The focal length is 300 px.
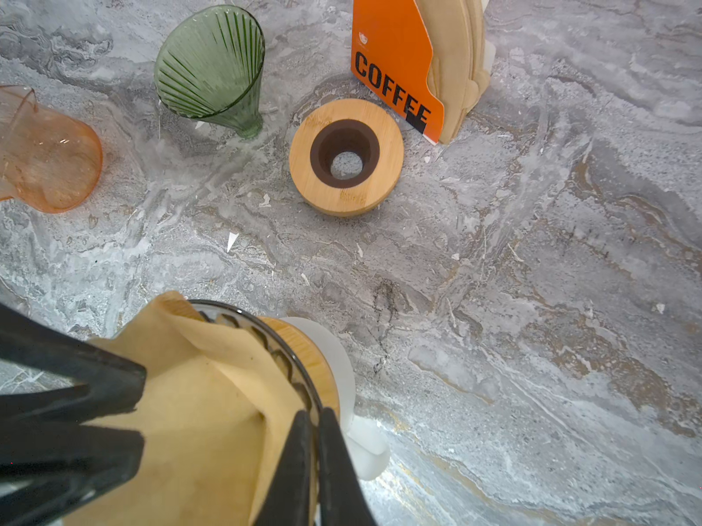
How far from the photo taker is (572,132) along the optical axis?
0.273 metres

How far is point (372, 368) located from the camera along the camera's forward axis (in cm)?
25.1

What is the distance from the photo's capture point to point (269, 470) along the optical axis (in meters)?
0.095

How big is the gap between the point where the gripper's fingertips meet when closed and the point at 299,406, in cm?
0.7

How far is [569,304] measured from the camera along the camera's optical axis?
9.91 inches

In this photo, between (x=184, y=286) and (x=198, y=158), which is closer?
(x=184, y=286)

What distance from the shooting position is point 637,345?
245 mm

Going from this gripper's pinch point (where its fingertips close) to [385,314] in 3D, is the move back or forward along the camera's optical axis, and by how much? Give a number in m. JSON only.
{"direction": "forward", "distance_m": 0.163}

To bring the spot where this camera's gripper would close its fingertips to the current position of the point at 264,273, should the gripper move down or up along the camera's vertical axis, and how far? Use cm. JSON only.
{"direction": "up", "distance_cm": 4.0}

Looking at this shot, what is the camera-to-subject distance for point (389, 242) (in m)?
0.267

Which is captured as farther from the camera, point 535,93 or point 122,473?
point 535,93

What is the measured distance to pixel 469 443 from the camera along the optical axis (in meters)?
0.240

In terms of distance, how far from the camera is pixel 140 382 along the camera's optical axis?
0.096 m

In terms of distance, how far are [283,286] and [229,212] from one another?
3.58 inches

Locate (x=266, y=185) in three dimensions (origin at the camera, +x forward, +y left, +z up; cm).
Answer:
(28.3, 8.6, 7.3)

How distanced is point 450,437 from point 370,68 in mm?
297

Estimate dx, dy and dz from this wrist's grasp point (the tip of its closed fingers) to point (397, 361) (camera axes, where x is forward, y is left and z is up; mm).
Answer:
(157, -49, -27)

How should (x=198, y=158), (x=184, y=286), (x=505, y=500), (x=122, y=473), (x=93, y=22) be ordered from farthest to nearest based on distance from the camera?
1. (x=93, y=22)
2. (x=198, y=158)
3. (x=184, y=286)
4. (x=505, y=500)
5. (x=122, y=473)

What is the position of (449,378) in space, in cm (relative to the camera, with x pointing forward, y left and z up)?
(24.7, -7.6, -8.6)

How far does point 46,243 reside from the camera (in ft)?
0.954

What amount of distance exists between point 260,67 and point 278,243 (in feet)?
0.442

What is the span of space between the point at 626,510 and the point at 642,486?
0.062 feet

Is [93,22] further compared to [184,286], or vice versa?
[93,22]

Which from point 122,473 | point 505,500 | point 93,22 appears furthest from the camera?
point 93,22

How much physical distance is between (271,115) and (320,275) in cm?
16.6

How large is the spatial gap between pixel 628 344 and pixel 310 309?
0.239 m

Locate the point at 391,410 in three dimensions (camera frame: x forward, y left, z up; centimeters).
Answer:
(24.6, -3.0, -11.1)
